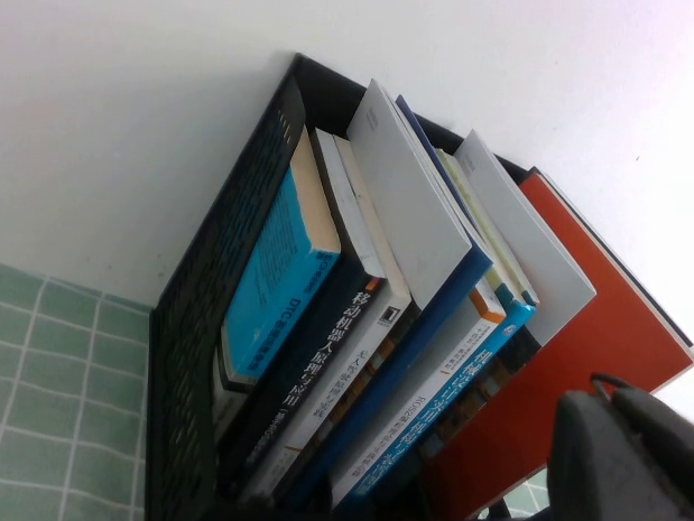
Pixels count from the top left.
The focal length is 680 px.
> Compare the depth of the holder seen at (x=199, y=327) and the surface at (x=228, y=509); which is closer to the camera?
The surface at (x=228, y=509)
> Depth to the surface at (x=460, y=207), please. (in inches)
16.3in
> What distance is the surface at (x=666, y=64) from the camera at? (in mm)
612mm
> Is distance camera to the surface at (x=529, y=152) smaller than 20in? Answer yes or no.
No
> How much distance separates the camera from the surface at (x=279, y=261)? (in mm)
434mm
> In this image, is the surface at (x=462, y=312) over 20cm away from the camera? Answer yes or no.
Yes
